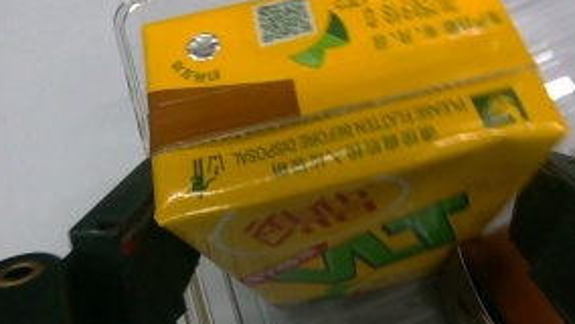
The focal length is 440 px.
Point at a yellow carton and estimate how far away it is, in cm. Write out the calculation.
Pixel: (357, 124)
Opposite edges: (154, 178), (546, 93)
Span in pixels = √((546 - 154)² + (178 - 93)²) = 401 px
Physical span ≈ 6.0 cm
Distance from the camera = focal length · physical span / span in pixels = 440 · 6.0 / 401 = 6.6 cm
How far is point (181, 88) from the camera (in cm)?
7.2
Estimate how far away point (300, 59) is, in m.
0.072
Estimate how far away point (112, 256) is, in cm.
6.2
